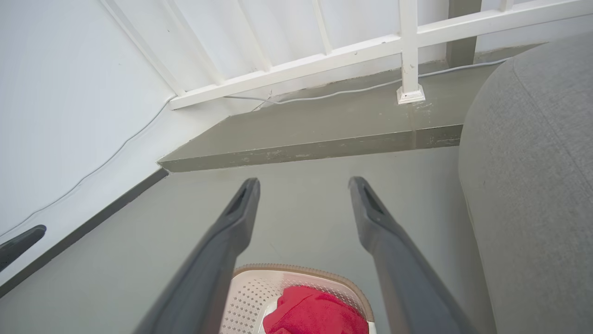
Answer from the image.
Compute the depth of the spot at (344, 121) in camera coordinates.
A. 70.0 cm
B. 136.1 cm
A. 70.0 cm
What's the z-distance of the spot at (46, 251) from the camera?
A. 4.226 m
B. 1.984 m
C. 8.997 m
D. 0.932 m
D. 0.932 m
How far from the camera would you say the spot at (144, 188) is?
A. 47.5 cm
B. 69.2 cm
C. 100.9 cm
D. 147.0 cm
C. 100.9 cm
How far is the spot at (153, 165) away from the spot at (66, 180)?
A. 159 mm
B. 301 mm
B. 301 mm
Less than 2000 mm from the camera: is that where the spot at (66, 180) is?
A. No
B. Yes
B. Yes
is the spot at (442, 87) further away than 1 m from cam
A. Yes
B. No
B. No
